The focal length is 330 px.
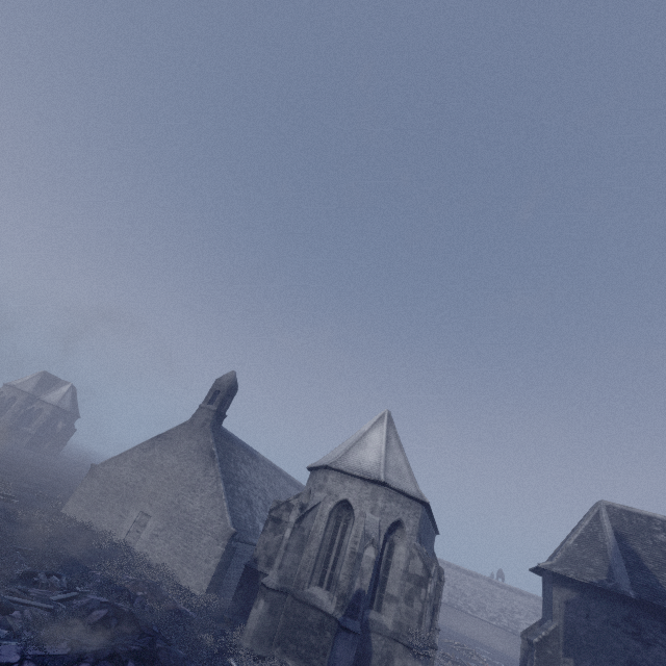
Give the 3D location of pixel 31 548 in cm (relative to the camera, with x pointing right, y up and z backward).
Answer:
(-1310, -939, -1448)

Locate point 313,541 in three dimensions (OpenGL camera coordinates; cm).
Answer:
(-86, -931, -1485)

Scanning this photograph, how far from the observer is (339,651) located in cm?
1166

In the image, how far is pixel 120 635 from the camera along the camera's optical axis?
967 cm

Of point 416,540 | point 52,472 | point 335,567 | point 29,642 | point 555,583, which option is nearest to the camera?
point 29,642

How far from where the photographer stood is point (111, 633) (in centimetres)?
967

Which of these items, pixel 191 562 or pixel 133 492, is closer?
pixel 191 562

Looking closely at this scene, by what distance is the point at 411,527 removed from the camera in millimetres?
15602

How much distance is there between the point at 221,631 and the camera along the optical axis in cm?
1419

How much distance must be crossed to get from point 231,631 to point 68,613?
7.82 meters

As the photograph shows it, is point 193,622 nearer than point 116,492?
Yes

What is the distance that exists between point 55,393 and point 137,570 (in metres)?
60.3

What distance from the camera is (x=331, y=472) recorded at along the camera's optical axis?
1642 cm

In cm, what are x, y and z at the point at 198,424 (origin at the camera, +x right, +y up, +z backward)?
(-1005, -679, -2483)

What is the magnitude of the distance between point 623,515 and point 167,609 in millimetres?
23300

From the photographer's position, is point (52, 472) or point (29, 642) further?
point (52, 472)

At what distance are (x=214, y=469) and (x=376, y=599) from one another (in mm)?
12608

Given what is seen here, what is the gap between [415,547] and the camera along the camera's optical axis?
600 inches

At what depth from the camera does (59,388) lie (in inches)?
2430

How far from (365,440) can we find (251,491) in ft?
40.7

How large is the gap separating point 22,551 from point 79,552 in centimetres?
366

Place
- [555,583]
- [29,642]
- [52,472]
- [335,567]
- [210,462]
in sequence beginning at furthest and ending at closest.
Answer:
[52,472] → [210,462] → [555,583] → [335,567] → [29,642]

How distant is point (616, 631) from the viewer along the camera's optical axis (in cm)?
1439
